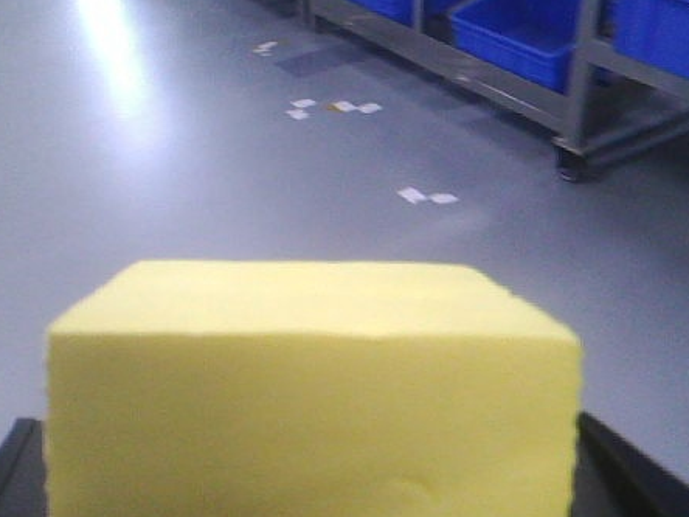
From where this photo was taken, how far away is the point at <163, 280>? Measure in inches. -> Estimated at 3.9 in.
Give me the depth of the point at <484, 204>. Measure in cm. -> Estimated at 197.9 cm.
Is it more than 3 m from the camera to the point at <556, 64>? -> Nope.
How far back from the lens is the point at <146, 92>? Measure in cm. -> The point at <146, 92> sits about 258.8 cm away.
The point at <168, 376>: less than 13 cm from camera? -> Yep.
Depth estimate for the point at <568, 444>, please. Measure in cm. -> About 8.8 cm.
